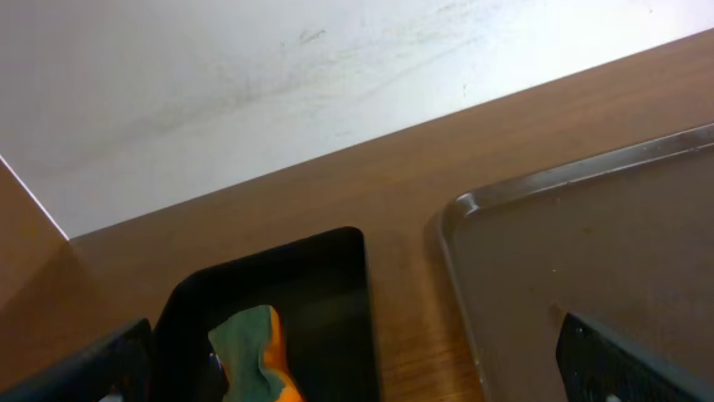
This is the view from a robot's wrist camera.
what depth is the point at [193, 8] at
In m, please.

0.519

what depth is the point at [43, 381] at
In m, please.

0.068

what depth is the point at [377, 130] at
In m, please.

0.618

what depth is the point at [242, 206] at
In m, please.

0.574

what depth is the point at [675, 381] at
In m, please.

0.065

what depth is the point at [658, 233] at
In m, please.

0.297

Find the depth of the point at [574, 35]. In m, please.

0.558

